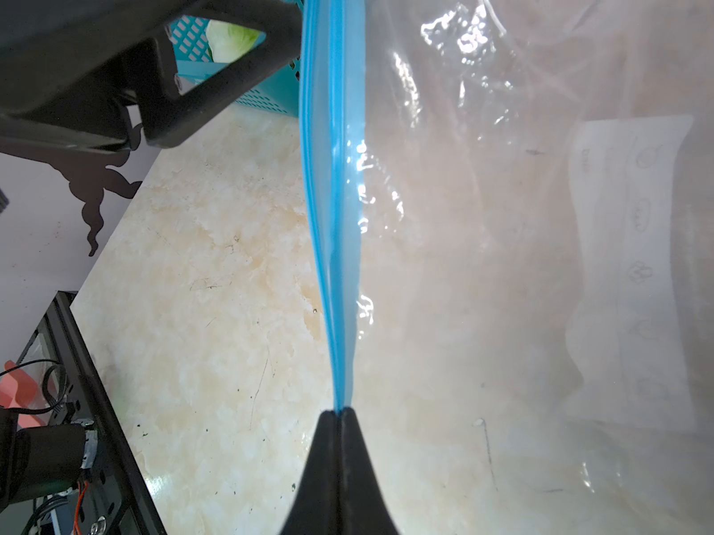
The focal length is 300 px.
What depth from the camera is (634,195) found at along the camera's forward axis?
19.3 centimetres

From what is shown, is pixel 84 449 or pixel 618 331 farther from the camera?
pixel 84 449

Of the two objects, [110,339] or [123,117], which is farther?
[110,339]

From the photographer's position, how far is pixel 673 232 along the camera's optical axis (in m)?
0.18

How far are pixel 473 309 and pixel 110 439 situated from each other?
0.40m

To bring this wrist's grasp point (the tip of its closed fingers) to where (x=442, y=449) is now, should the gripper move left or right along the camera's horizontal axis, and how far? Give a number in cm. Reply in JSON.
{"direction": "right", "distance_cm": 6.0}

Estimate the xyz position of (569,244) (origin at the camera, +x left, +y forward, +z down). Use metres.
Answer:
(-0.134, 0.201, -0.015)

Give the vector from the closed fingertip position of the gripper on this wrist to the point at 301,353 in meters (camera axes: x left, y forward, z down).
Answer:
(0.042, 0.164, 0.023)

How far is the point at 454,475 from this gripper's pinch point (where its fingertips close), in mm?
137

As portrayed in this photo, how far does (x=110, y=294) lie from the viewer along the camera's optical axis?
42.4 centimetres

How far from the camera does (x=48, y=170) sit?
438 millimetres

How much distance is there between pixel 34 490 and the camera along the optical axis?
0.27m

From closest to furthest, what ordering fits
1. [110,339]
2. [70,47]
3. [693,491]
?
[70,47]
[693,491]
[110,339]

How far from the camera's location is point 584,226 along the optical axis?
20.0 cm

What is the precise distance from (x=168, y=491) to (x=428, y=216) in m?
0.34

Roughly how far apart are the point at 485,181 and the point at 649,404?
0.15 meters

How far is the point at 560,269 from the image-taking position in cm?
19.9

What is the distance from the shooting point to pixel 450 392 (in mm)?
206

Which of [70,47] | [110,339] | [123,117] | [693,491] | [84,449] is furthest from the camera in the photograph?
[110,339]

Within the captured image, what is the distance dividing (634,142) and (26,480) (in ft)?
1.77

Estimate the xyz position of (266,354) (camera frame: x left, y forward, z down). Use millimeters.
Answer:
(85, 276, 75)

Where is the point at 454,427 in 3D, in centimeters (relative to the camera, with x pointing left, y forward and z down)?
(-6.0, 20.0, 9.4)

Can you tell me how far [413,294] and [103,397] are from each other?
39.9cm

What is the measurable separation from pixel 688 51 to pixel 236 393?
0.41 metres

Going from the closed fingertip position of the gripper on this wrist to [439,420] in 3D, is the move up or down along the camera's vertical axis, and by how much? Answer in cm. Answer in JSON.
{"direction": "down", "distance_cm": 4.6}

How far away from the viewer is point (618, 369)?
17.5cm
